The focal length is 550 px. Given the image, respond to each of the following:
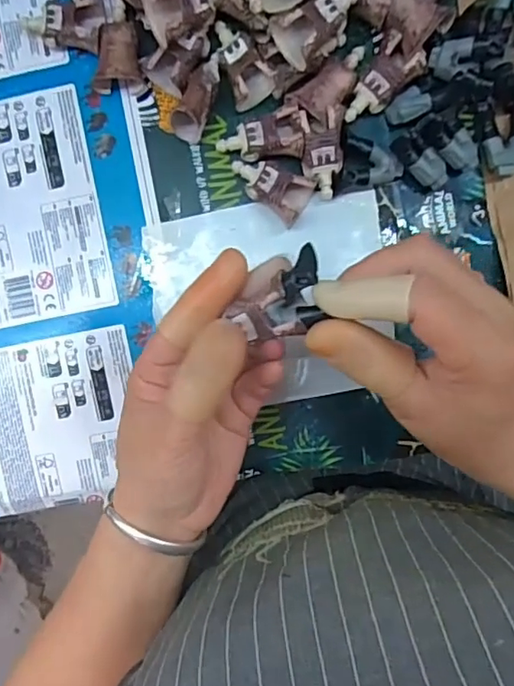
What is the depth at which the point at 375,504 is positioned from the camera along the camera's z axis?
283 millimetres

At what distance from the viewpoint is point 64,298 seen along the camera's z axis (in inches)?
13.34

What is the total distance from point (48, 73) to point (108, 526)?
0.890 feet

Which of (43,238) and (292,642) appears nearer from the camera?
(292,642)

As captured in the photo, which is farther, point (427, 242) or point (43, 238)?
point (43, 238)

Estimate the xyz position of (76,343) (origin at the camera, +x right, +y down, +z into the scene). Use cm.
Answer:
(-11.5, 0.1, 33.8)

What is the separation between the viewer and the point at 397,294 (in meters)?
0.222

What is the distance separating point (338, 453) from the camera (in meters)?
0.339

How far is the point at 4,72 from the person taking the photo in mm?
338

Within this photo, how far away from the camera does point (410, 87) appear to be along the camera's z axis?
0.335m

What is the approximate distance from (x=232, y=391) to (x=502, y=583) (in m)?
0.146

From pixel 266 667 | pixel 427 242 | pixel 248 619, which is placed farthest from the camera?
pixel 427 242

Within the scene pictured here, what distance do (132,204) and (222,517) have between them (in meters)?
0.231

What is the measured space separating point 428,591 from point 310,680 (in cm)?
5.9

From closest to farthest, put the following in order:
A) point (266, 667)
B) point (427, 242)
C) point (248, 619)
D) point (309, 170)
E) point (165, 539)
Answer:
point (266, 667)
point (248, 619)
point (427, 242)
point (165, 539)
point (309, 170)

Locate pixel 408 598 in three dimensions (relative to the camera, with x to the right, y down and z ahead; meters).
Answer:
(0.059, 0.101, 0.213)

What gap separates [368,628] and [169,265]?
229mm

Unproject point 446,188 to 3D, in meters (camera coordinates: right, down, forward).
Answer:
(0.111, -0.090, 0.346)

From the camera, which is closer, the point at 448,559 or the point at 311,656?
the point at 311,656

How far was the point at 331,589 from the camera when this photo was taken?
0.724 feet

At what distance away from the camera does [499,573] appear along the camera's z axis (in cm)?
21.7

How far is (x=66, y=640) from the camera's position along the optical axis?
0.932ft

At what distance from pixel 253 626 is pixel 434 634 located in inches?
2.64
